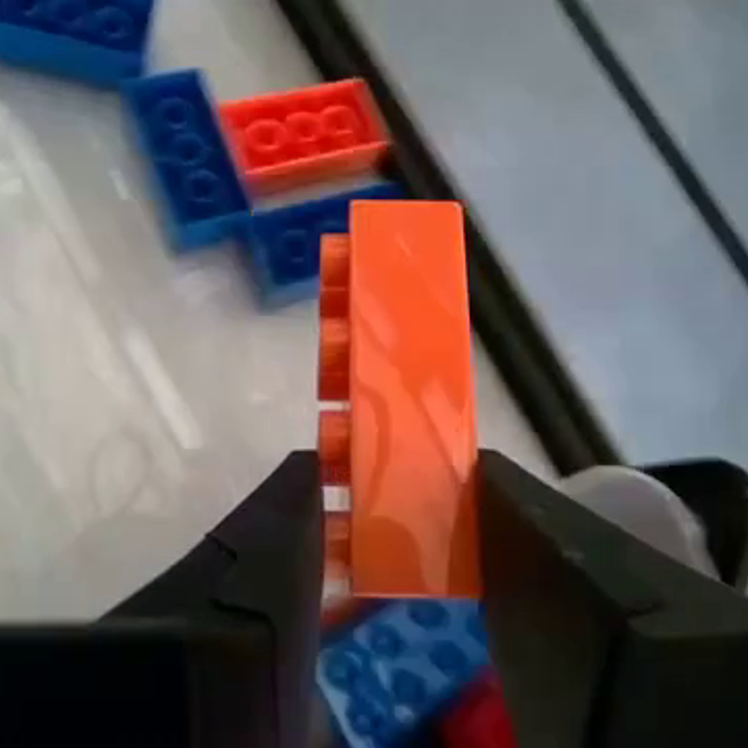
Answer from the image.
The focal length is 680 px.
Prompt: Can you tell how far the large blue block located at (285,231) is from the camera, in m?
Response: 0.262 metres

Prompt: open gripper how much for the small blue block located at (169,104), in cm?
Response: 2.9 centimetres

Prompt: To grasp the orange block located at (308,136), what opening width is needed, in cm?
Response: 3.7 centimetres

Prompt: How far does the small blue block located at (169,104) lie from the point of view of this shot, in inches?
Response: 10.2 inches

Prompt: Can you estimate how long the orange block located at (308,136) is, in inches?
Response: 2.4 inches

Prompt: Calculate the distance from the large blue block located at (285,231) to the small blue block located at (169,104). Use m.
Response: 0.065 metres

